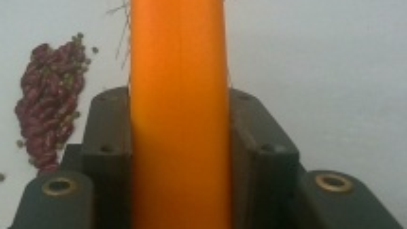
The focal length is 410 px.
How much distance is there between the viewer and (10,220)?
0.228 meters

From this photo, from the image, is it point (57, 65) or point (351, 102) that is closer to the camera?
point (351, 102)

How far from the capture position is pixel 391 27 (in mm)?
237

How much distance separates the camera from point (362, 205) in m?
0.070

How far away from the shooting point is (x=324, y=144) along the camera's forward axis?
20.2 centimetres

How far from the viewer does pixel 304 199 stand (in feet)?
0.241

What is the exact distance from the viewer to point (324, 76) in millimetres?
228

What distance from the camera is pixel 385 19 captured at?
241 millimetres

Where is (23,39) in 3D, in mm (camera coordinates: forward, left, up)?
(357, 163, 69)

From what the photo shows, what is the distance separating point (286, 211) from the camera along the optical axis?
79mm

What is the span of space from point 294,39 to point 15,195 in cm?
19.2

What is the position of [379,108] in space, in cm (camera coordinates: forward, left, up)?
(20.6, -8.1, 0.2)

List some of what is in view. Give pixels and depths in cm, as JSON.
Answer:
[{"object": "beans", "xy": [51, 102], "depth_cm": 28.3}]

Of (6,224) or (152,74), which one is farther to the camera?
(6,224)

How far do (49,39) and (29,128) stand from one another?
0.328 ft

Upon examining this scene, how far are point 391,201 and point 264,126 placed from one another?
115 millimetres

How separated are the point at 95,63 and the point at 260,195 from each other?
24.3cm

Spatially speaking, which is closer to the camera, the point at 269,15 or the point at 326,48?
the point at 326,48
